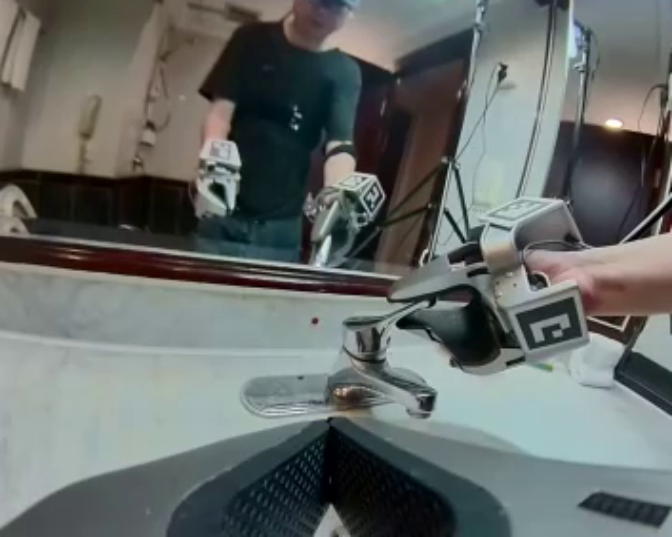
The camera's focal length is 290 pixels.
Between the spot at pixel x=404, y=103 and the faucet at x=353, y=391, the one lying at greater depth is the spot at pixel x=404, y=103.
Between the spout at x=415, y=402 and the spot at pixel x=336, y=442, the one lying at greater depth is the spout at x=415, y=402.
Between the spot at pixel x=130, y=377 and the spot at pixel x=139, y=88, the one lying at greater depth is the spot at pixel x=139, y=88.
Between the spot at pixel x=410, y=178 and the spot at pixel x=516, y=214, the one lying at greater depth is the spot at pixel x=410, y=178.
The spot at pixel x=134, y=208 sits 171.5 centimeters from the camera.
